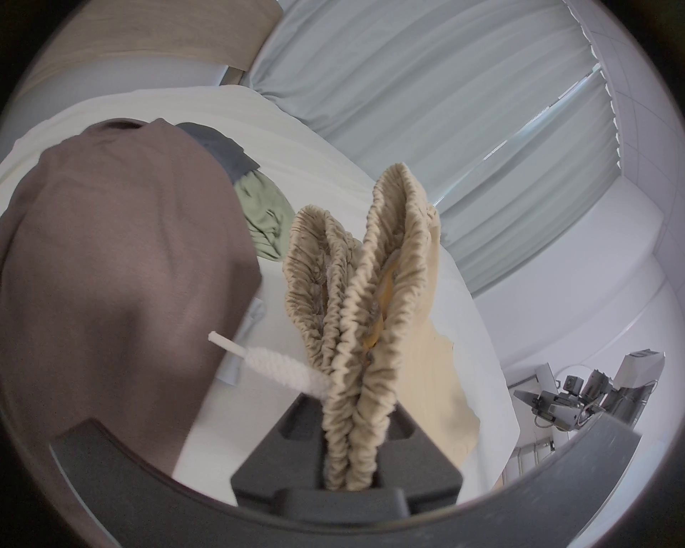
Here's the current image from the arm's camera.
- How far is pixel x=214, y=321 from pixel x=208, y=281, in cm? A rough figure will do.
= 3
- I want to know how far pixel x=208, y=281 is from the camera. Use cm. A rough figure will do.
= 12
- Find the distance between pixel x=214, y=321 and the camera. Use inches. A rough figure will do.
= 5
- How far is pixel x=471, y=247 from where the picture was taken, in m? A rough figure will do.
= 1.46
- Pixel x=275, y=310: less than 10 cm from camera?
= No
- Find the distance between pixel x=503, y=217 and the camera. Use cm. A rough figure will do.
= 121
